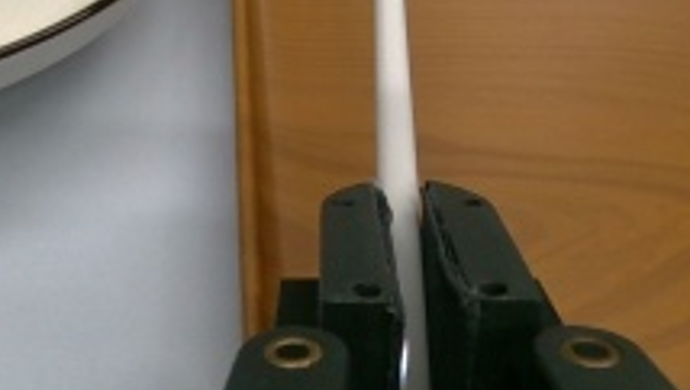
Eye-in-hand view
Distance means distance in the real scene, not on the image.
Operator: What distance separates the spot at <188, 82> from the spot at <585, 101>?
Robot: 0.103 metres
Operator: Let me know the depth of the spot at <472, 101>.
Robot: 0.176 metres
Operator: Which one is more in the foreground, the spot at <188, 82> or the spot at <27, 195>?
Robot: the spot at <27, 195>
